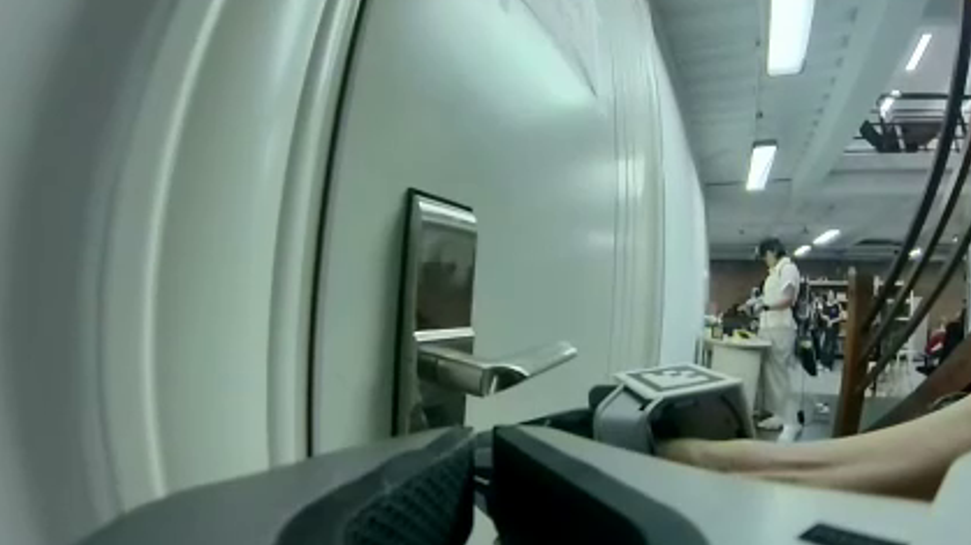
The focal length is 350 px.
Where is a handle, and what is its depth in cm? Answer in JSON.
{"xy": [443, 367], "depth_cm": 24.5}
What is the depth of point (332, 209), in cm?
19.9
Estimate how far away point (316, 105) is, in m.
0.184
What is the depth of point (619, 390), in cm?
20.1
